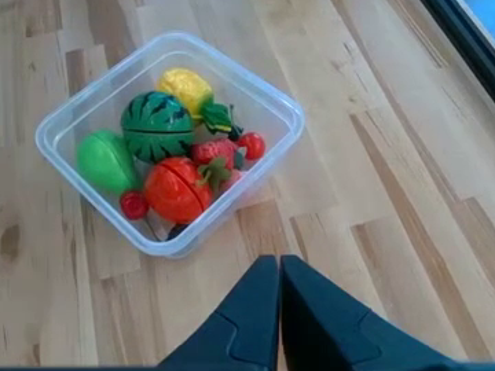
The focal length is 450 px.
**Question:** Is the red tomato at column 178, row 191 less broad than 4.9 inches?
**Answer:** Yes

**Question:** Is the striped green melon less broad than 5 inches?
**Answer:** Yes

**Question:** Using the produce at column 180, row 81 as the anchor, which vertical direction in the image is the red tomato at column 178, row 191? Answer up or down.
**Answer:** down

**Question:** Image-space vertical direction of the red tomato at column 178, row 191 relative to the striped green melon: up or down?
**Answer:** down

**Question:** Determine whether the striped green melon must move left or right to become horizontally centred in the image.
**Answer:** right

